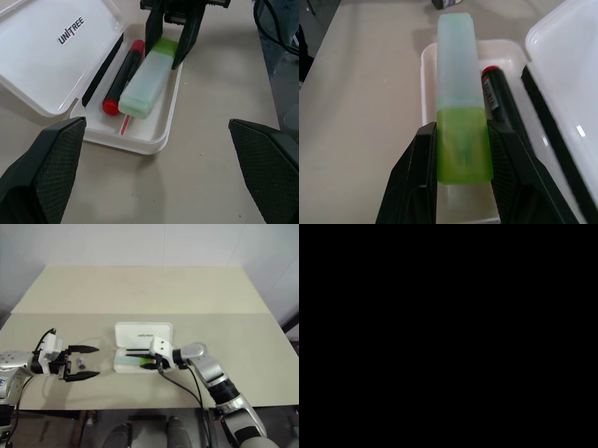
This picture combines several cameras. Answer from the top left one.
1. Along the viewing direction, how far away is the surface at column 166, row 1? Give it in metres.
Maybe 0.226 m.
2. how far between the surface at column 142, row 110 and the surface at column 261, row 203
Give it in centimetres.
10.3 cm or so.
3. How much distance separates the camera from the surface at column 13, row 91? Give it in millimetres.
Roughly 153 mm.
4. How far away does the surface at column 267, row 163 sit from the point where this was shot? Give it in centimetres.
Depth: 7.3 cm.
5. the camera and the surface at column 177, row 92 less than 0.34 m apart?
yes
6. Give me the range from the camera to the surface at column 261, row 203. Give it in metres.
Its depth is about 0.077 m.
